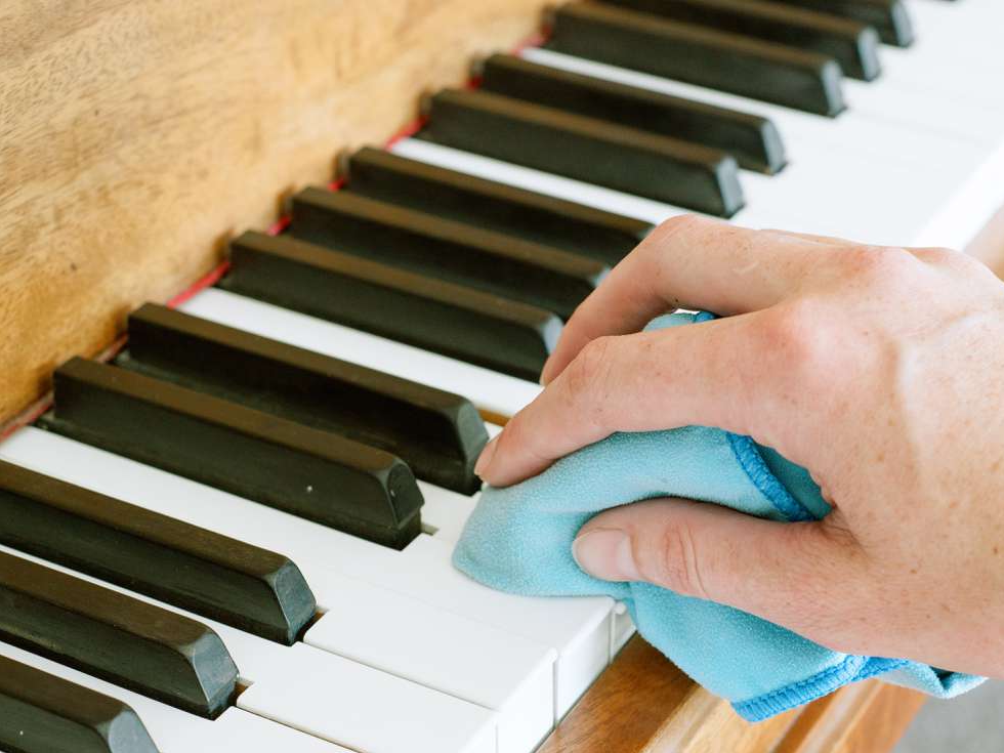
Question: Depth to the folded cloth near (670, 619), please.
[a] 94.6 cm [b] 58.9 cm
Answer: b

Question: The length of the black piano key near (239, 451) is what?
[a] 9.1 cm [b] 4.6 cm [c] 2.3 cm [d] 17.9 cm
Answer: a

